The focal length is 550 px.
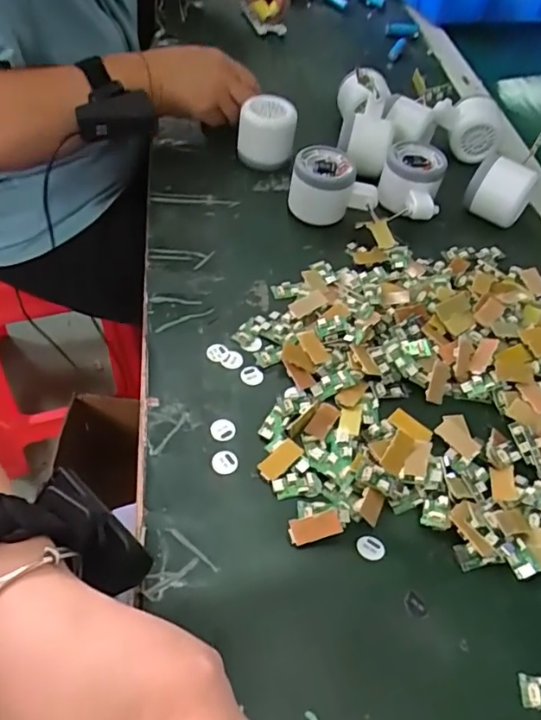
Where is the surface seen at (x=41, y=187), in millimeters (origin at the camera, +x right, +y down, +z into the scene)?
(-286, -215, 691)

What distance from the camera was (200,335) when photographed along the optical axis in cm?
43.8

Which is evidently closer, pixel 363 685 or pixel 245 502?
pixel 363 685

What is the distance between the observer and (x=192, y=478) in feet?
1.180

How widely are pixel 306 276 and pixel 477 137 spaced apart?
33.6 cm

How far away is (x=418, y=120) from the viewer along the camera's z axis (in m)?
0.644

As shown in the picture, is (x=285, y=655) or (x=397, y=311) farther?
(x=397, y=311)

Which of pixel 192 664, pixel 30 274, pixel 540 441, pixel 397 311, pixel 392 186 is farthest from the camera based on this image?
pixel 30 274

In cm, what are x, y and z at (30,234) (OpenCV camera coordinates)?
(-31.2, -16.4, 72.2)

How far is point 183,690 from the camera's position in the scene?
18.9 cm

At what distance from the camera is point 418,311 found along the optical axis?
0.464 metres

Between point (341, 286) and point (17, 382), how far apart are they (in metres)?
1.039

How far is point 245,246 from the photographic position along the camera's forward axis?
1.702ft

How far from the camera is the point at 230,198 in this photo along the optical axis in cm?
57.3

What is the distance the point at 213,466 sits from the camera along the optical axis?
14.49 inches

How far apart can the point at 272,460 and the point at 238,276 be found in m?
0.186

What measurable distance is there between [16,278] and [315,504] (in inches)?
25.03

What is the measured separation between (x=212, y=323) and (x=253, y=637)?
0.775 feet

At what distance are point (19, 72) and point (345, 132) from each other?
1.072 feet

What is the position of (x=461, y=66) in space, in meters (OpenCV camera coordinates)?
(0.314, -0.482, 0.910)

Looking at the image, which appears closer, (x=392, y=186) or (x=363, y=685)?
(x=363, y=685)

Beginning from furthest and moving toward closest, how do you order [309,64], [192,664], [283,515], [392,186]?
[309,64]
[392,186]
[283,515]
[192,664]

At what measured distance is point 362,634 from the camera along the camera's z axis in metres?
0.310
